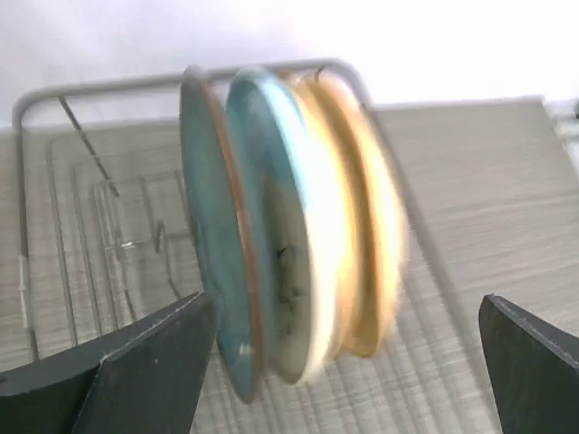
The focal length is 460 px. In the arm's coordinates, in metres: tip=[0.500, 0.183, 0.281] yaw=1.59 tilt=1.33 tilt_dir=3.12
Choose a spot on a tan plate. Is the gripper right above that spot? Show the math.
Tan plate: pixel (387, 219)
Going straight down, the gripper lands at: (307, 379)
Offset right in the image ≈ 0.034 m
Offset up in the image ≈ 0.076 m
Image right, in the arm's axes = (cos(yaw), sin(yaw)) = (cos(1.59), sin(1.59)) = (-0.019, 1.000)
Image up, in the arm's axes = (-sin(yaw), cos(yaw)) = (-1.000, -0.019)
Move = offset right · image right + offset up · image up = 0.034 · (-0.019, 1.000) + 0.076 · (-1.000, -0.019) = (-0.077, 0.033) m
New position = tip + move = (0.500, 0.183) + (-0.077, 0.033) = (0.423, 0.216) m
Length of the move = √((-0.077)² + 0.033²) = 0.084 m
Lined up (within 0.02 m)? 0.084 ≥ 0.02, so no
